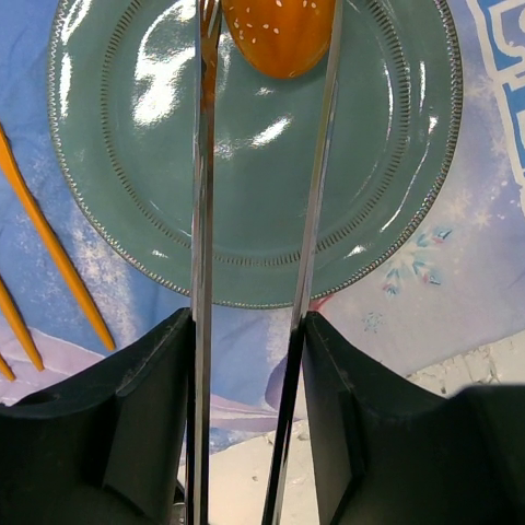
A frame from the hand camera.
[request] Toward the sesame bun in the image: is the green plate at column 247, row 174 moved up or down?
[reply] up
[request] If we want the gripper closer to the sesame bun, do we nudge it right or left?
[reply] right
